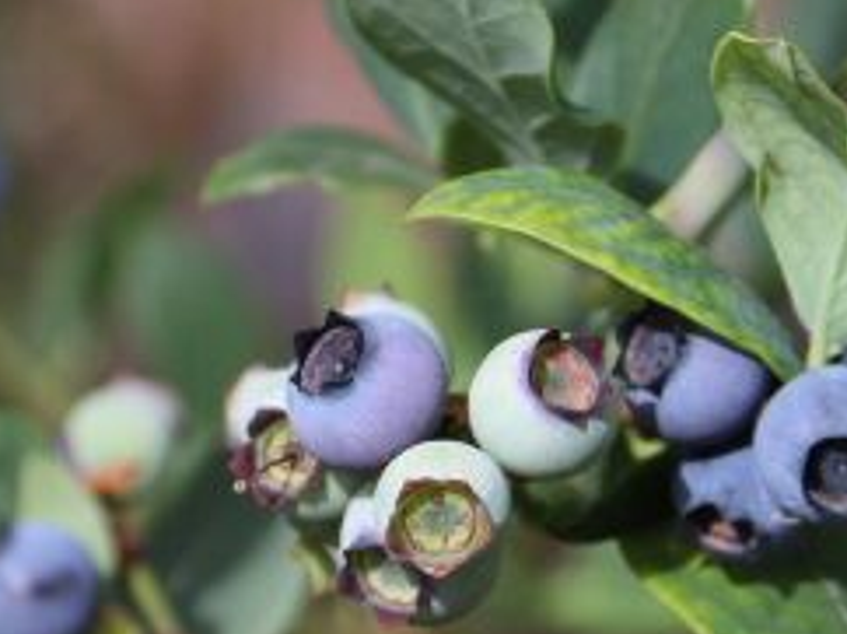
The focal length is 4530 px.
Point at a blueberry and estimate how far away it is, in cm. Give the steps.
Location: (365, 390)
Opposite edges: (299, 439), (432, 338)
Apparent size = sqrt((432 - 299)^2 + (439 - 338)^2) = 167 px
Real size ≈ 1.3 cm
Distance = focal length * real size / apparent size = 4530 * 1.3 / 167 = 35.3 cm
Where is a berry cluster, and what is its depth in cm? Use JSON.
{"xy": [565, 422], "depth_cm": 34.8}
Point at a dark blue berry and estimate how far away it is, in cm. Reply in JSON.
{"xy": [838, 446], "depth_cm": 34.0}
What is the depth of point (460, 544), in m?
0.349
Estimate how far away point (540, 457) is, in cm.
34.9
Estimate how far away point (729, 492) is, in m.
0.350
